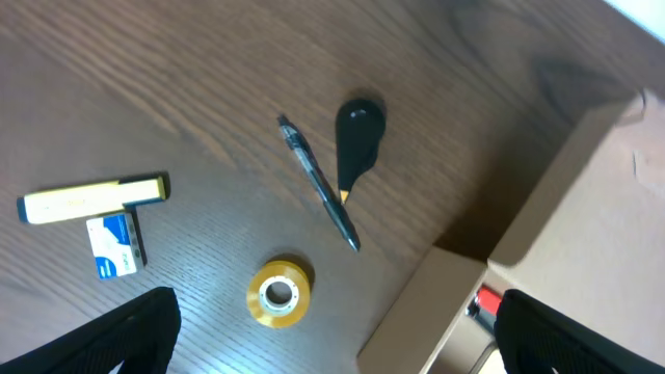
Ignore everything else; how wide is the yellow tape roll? Around 5.4 cm across.
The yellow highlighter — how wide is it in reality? About 2.6 cm.
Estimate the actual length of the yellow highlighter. I'd guess 12.0 cm.
